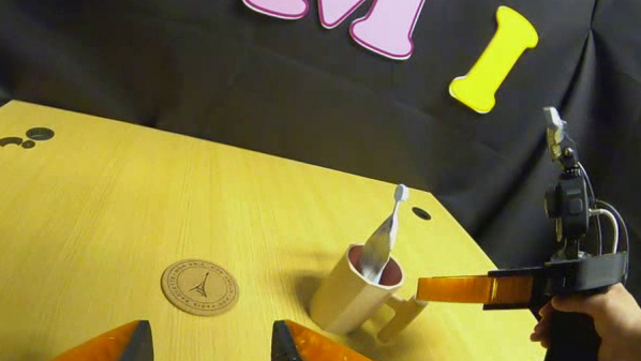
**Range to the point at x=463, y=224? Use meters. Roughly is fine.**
About 1.01 m

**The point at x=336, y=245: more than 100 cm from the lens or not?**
No

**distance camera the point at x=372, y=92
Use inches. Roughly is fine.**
About 27 in

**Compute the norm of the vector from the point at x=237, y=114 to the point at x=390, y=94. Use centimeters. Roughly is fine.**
About 32 cm

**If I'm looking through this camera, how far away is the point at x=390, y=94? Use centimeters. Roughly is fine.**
About 70 cm

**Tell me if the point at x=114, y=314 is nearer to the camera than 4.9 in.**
No

